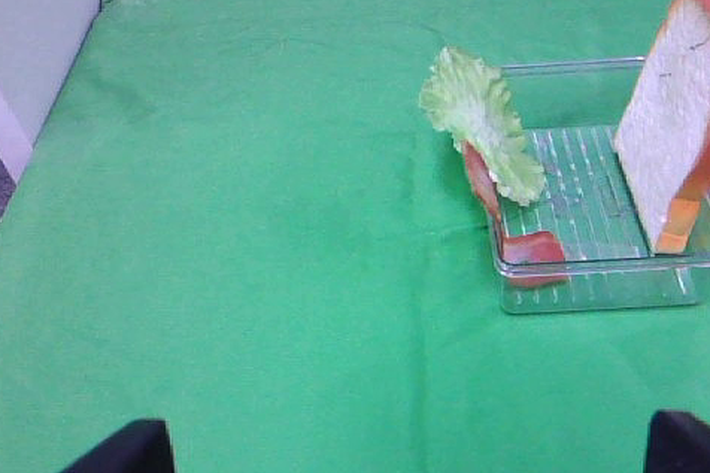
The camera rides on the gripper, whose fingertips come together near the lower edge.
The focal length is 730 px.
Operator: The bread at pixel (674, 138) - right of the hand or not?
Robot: Yep
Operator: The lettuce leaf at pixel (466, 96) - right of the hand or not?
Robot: Yep
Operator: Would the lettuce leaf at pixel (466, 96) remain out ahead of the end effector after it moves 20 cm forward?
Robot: Yep
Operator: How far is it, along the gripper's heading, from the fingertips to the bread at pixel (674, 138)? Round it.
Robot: About 0.33 m
